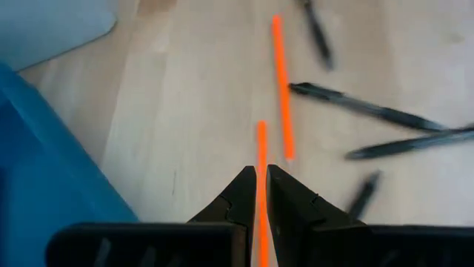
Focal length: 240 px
Operator: Quick check: fingertips to the orange pencil at <278, 47>, along the approach axis, how far (inches)? Format: JSON
Robot: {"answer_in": 6.7}
Operator: Follow the gripper's pointing line: does it get within 2 inches of the black pen at <390, 115>? Format: JSON
Robot: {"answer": false}
Operator: Which direction along each gripper axis, and how far, to get the fingertips on the blue tray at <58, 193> (inches)? Format: JSON Positive means right and down and forward.
Robot: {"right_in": -7.0, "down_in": 2.7, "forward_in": 3.5}
Operator: Along the tool's pointing axis, how far past the tip is the black pen at <390, 115> (inches)? Format: JSON
Robot: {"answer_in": 4.4}
Operator: For alignment with the orange pencil at <278, 47>, is a rightward move of the end effector required? Format: JSON
Robot: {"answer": true}
